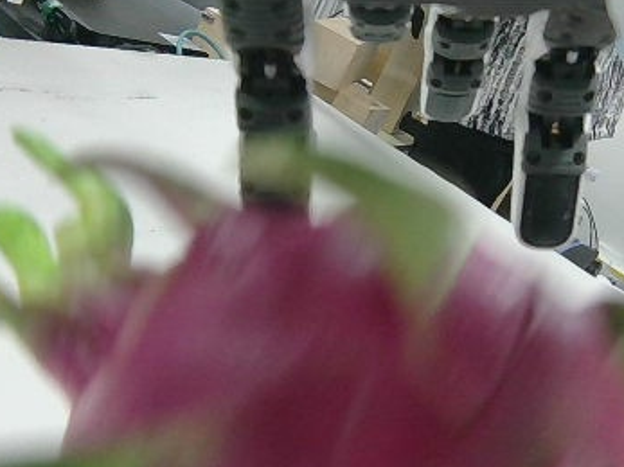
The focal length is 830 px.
Depth-wise, of the point at (24, 101) and the point at (182, 45), the nearer is the point at (24, 101).
